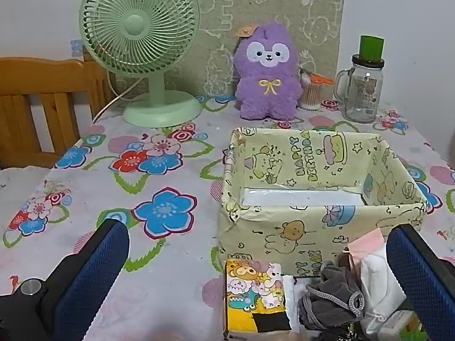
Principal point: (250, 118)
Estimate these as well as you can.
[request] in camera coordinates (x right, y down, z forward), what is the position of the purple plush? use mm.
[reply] (20, -152, 633)
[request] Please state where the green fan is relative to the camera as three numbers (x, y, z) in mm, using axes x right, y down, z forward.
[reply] (-188, -195, 451)
